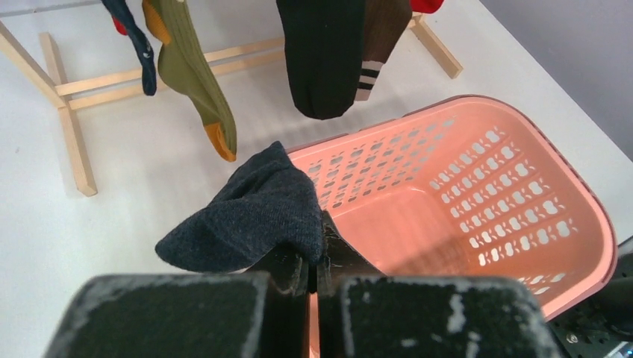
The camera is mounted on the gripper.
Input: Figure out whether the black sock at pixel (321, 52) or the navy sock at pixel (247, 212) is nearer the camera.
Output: That would be the navy sock.
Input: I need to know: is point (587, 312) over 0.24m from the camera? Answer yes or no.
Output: yes
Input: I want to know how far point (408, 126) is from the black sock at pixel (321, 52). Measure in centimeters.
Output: About 10.6cm.
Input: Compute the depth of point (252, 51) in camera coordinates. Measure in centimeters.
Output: About 52.4cm.
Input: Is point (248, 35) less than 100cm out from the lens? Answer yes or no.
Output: yes
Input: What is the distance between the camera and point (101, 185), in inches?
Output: 15.9in or so.
